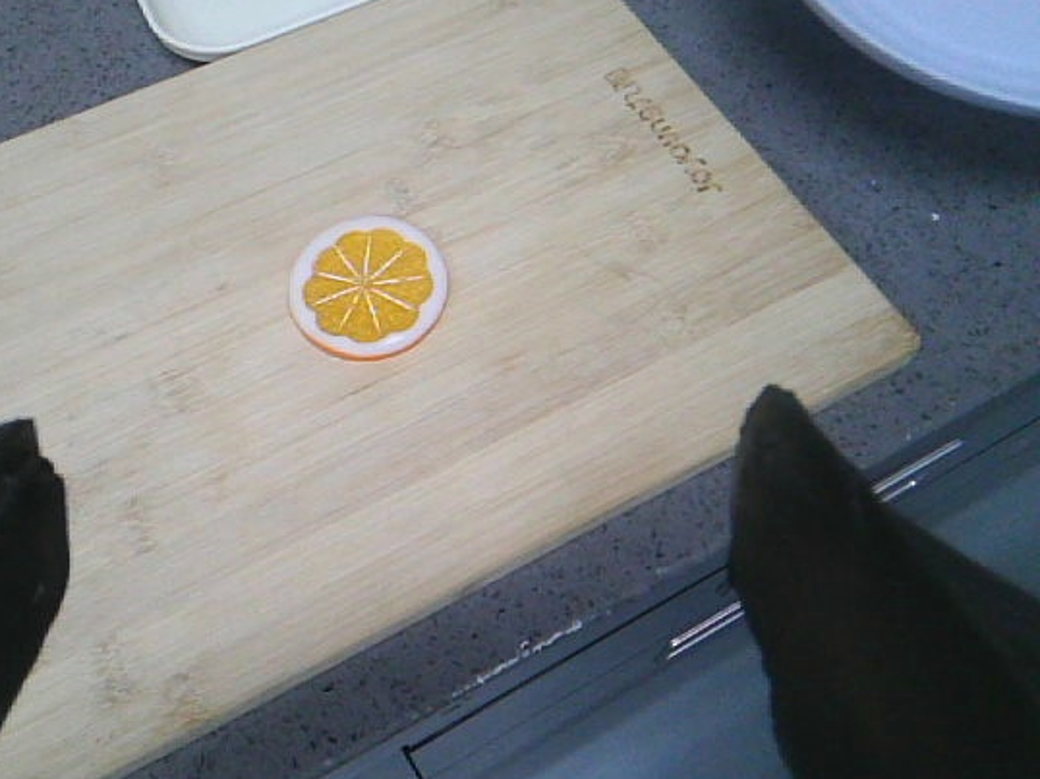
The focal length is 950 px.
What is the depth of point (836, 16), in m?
0.356
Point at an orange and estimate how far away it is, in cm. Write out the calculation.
Location: (368, 290)
Edge pixels: (290, 288), (445, 288)
Size in pixels = 445 - 290 = 155 px
Actual size ~ 5.5 cm
Distance = focal length * actual size / size in pixels = 950 * 5.5 / 155 = 33.7 cm
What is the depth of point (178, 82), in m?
0.395
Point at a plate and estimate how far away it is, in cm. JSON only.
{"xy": [944, 20], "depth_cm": 38.4}
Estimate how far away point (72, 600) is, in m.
0.289
